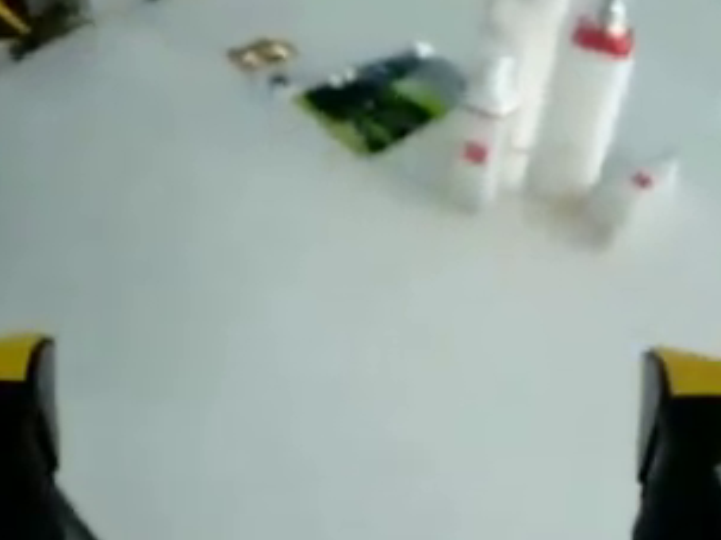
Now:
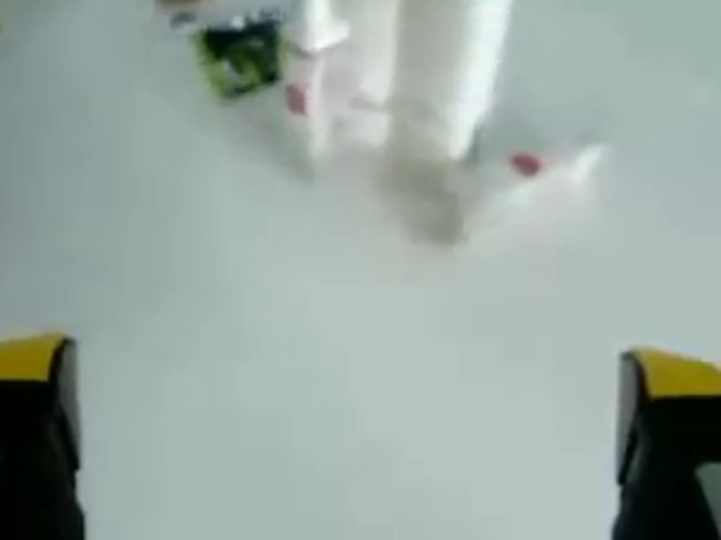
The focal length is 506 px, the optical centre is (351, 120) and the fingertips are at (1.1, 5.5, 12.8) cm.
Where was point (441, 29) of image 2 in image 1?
[587, 88]
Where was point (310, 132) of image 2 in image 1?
[485, 178]
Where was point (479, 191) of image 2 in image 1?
[618, 208]
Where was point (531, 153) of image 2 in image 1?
[643, 171]
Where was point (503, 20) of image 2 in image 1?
[627, 76]
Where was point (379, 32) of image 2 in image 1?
[533, 92]
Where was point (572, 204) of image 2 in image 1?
[669, 209]
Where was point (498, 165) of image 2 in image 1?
[622, 185]
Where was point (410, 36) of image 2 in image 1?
[557, 94]
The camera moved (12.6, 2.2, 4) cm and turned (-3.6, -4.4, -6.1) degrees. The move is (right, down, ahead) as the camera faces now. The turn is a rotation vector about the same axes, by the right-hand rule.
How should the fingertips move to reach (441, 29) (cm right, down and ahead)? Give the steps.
Same point in image 1: (587, 88)
Lens distortion: too large to triangulate
Depth ≈ 22.9 cm
Right of the camera ≈ 4.2 cm
Down from the camera ≈ -4.2 cm
Offset = (right, down, depth) - fingertips = (4.2, -4.2, 22.9) - (1.1, 5.5, 12.8) = (3.1, -9.7, 10.1) cm
Between the fingers? no
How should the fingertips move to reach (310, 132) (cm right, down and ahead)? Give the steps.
Same point in image 1: (485, 178)
Lens distortion: small
Corrected for the turn = (485, 178) rotated by (3.6, 4.4, 6.1) degrees = (521, 163)
Shift in x = 521 - 310 = 211 px
Pixels from centre = 521 - 351 = 170 px
Depth = (focal length × move right - pixels from centre × move ahead) / shift = (506 × 12.6 - 170 × 4) / 211 = (6375.6 - 680) / 211 = 5695.6 / 211 = 27.0 cm
Right of the camera = (x - centre x) × depth / focal length = (310 - 351) × 27.0 / 506 = -2.2 cm
Down from the camera = (y - centre y) × depth / focal length = (132 - 120) × 27.0 / 506 = 0.6 cm
Offset = (right, down, depth) - fingertips = (-2.2, 0.6, 27.0) - (1.1, 5.5, 12.8) = (-3.3, -4.9, 14.2) cm
Between the fingers? no
